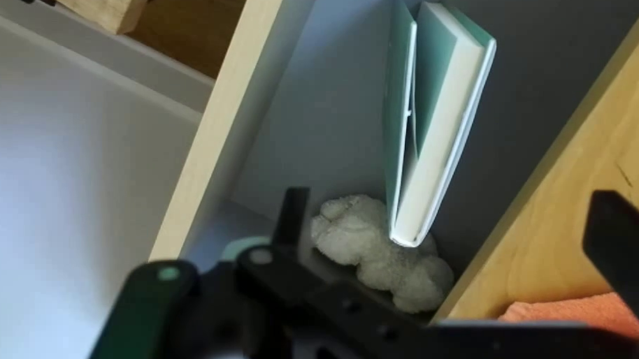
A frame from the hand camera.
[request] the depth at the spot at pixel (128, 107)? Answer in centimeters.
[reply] 95.6 centimeters
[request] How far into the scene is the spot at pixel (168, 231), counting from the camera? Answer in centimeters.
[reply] 46.8 centimeters
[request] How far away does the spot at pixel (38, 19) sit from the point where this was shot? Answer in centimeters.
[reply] 108.6 centimeters
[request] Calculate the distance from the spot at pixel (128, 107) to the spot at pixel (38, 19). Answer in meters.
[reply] 0.334 meters
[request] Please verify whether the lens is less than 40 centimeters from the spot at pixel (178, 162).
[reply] No
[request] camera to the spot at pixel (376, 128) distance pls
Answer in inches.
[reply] 23.2 inches
